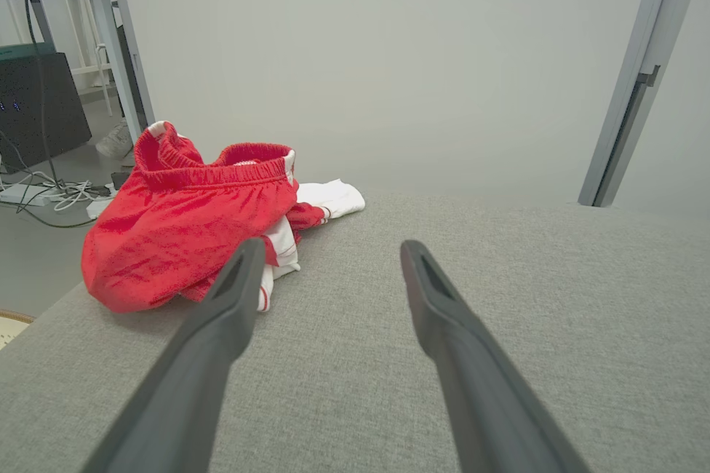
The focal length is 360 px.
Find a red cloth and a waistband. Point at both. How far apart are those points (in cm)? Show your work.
Red cloth: at (190, 207), depth ≈ 26.6 cm
Waistband: at (236, 171), depth ≈ 27.9 cm
Gap across the image ≈ 4.2 cm
Depth gap = 27.9 - 26.6 = 1.3 cm
Total distance = √(gap across the image² + depth gap²) = √(4.2² + 1.3²) = 4.4 cm
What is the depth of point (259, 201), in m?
0.276
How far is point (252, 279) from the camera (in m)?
0.091
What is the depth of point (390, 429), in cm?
20.1
